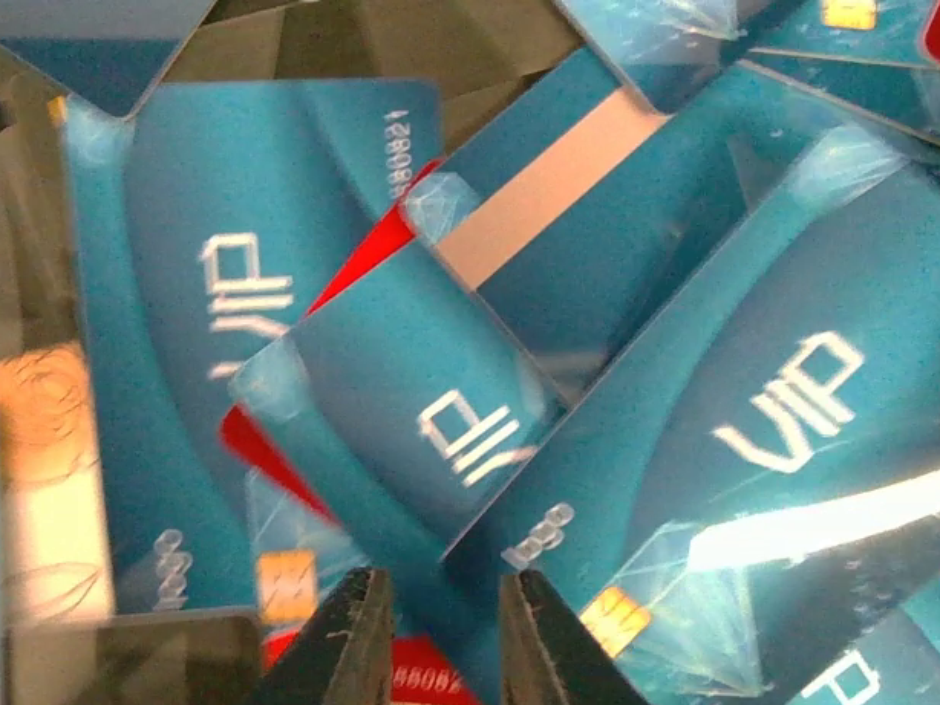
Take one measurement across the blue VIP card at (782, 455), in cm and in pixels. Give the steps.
True span ≈ 5.3 cm
Opposite edges: (645, 328), (920, 583)
Apparent span = √((920 - 645)² + (583 - 328)²) = 375 px
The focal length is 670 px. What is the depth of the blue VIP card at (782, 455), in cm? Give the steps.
Depth = focal length × true span / apparent span = 670 × 5.3 / 375 = 9.5 cm
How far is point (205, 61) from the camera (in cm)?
9.6
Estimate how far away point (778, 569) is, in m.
0.10
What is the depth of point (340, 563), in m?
0.10
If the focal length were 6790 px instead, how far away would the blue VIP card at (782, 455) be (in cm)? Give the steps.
Depth = focal length × true span / apparent span = 6790 × 5.3 / 375 = 96.0 cm
